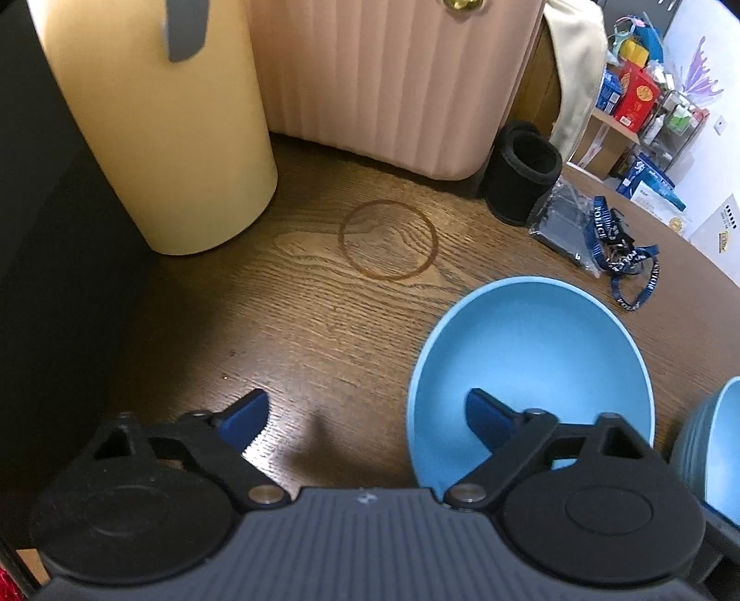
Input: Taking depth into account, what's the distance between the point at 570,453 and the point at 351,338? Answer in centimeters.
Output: Estimated: 16.8 centimeters.
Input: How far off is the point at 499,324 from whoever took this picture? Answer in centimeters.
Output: It's about 19.2 centimeters away.
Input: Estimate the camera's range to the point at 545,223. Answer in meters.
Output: About 0.277 meters from the camera.
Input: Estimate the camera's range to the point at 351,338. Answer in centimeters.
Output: Its depth is about 23.3 centimeters.
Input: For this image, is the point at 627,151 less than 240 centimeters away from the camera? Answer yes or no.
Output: yes
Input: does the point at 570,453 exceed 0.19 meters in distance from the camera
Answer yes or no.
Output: no
